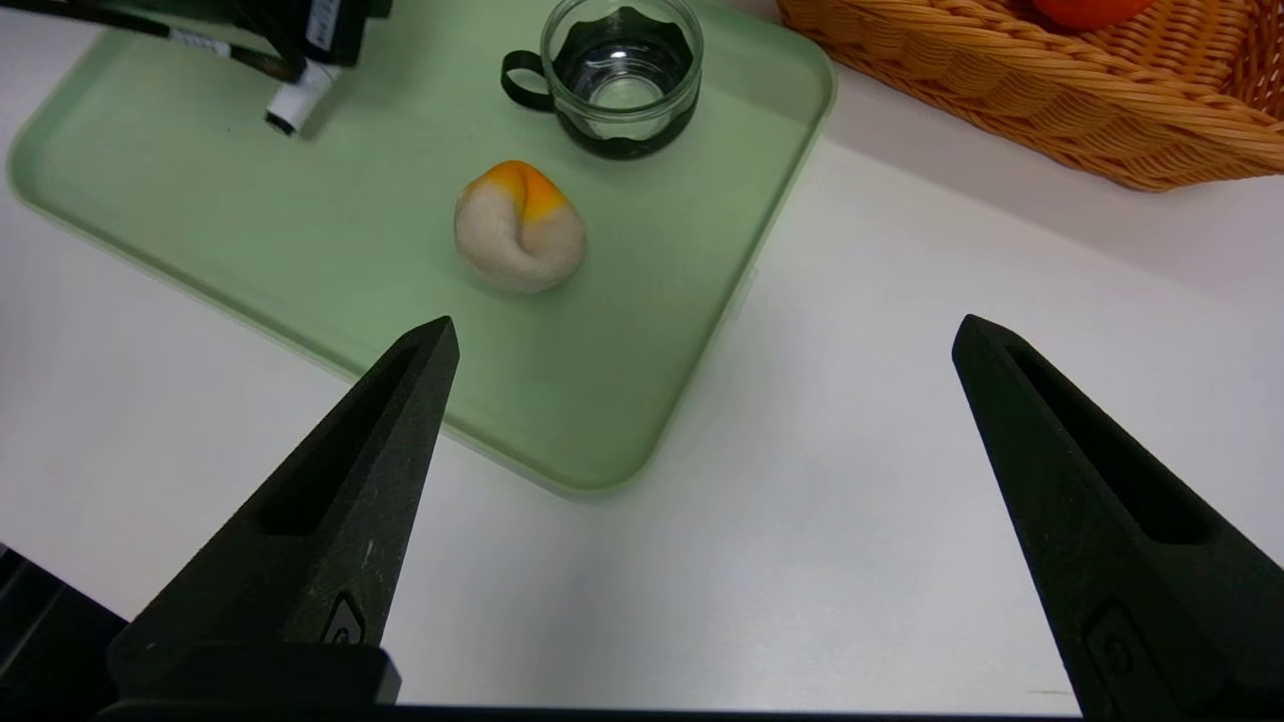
Question: Taking the camera as the origin, where is the white-and-orange bun? Express it as x, y, z in cm along x forward, y right, z up.
Answer: [29.5, -5.8, 6.3]

